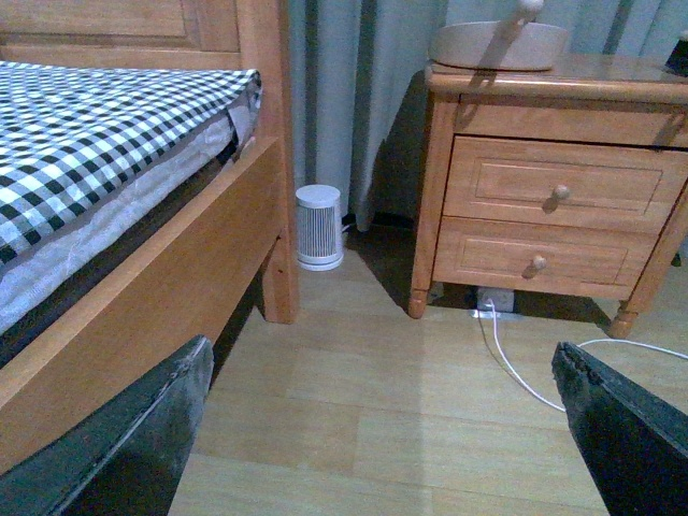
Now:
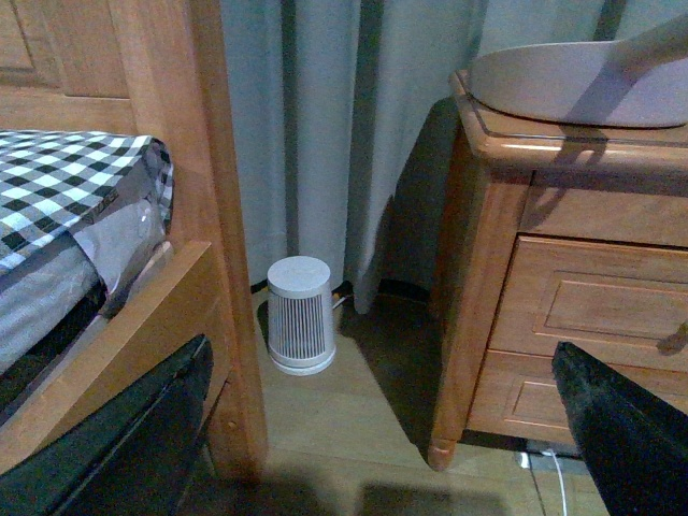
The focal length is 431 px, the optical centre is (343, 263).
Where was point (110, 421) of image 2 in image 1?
on the gripper
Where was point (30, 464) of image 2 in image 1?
on the gripper
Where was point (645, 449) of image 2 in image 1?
on the gripper
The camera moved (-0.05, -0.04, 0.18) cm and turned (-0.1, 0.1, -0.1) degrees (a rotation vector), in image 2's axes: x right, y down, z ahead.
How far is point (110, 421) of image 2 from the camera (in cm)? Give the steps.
In image 1: it moves with the camera, so can't triangulate
Depth ≈ 7.1 cm
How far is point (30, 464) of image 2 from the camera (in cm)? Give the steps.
In image 1: it moves with the camera, so can't triangulate
Depth ≈ 6.3 cm
